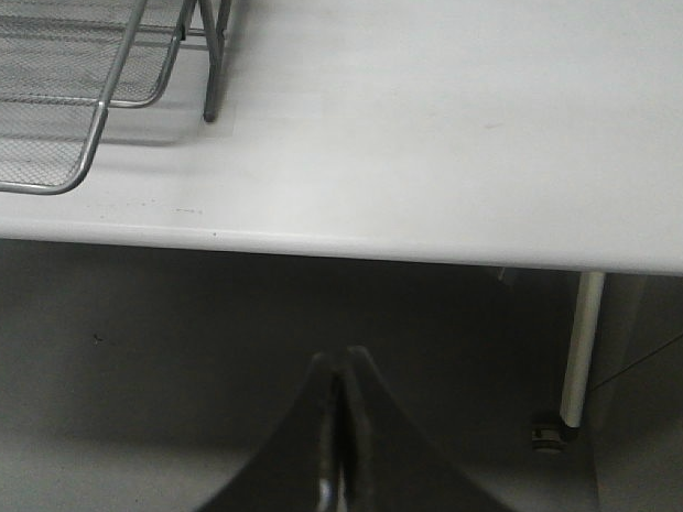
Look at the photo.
Judging by eye, the point at (593,177) is 447mm from the camera.
The vector from the point at (401,285) to the point at (175,443) has a length of 559mm.
Measured from the camera, the point at (401,285) is 1189mm away.
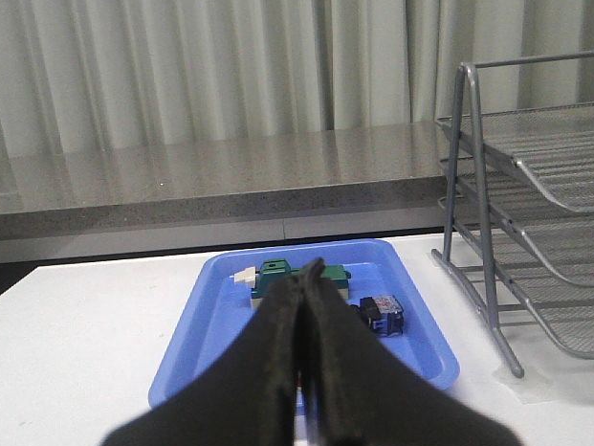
Judging by eye, the point at (84,82) is 1264mm from the camera.
The vector from the point at (302,60) to the point at (399,207) has a length of 634mm.
Measured from the camera, the point at (85,203) is 771mm away.
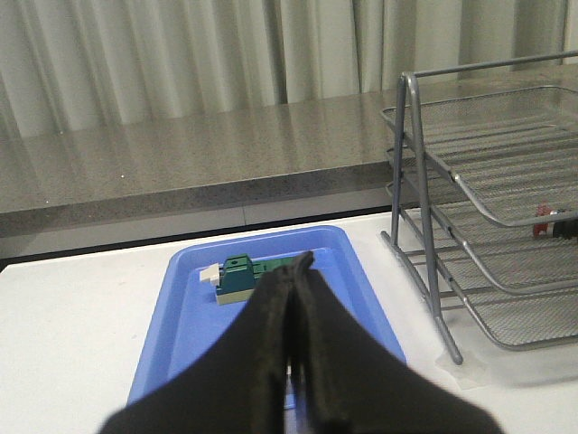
Judging by eye, the point at (62,274) is 708mm from the camera.
The vector from the point at (426,322) to the point at (62,274) has a length of 555mm.
Measured from the camera, the point at (165,418) is 58mm away.
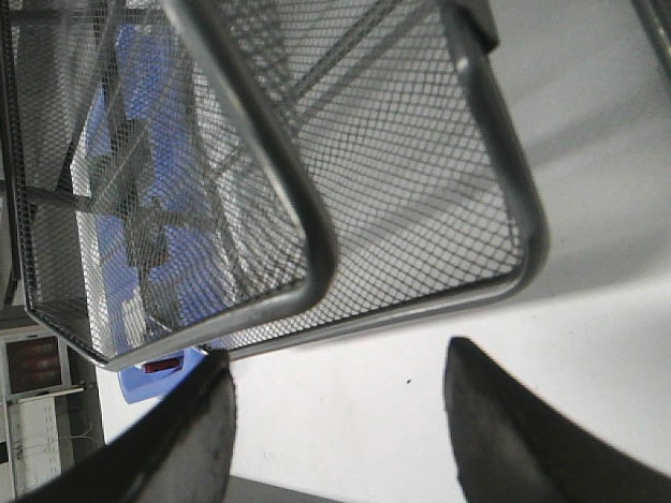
Judging by eye, the point at (295,338) is 228mm from the camera.
The vector from the point at (563,417) to the point at (295,338) has a length of 156mm.
Measured from the camera, the point at (295,201) is 87mm away.
